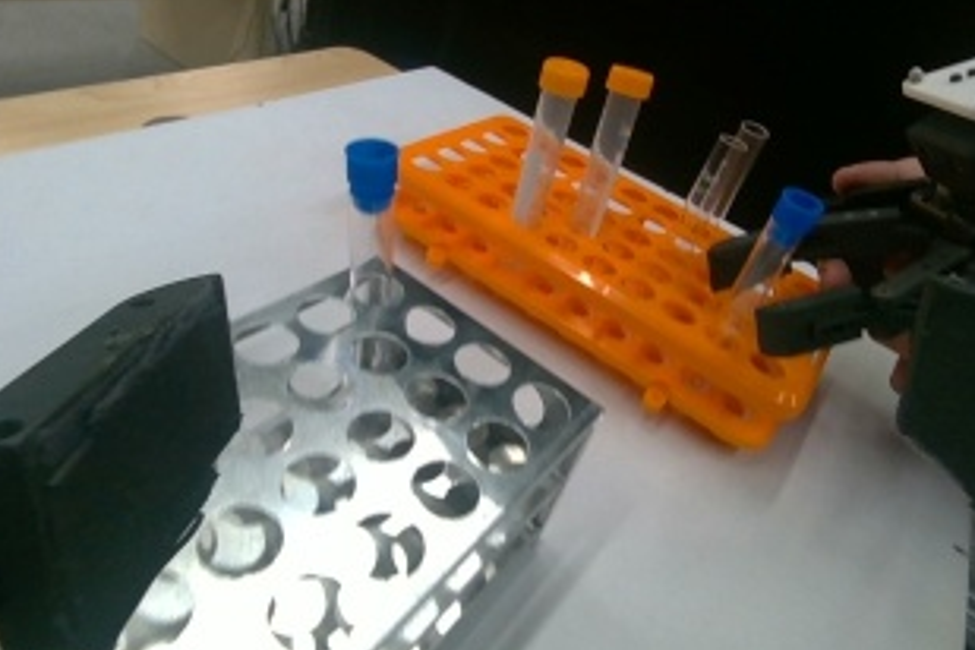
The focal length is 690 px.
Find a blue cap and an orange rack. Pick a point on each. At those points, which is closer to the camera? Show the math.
Blue cap: pixel (370, 153), depth ≈ 20.6 cm
Orange rack: pixel (613, 288), depth ≈ 32.4 cm
Comparison: 20.6 < 32.4
Answer: blue cap
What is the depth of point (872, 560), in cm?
29.5
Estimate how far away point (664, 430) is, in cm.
32.9
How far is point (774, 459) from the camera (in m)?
0.332
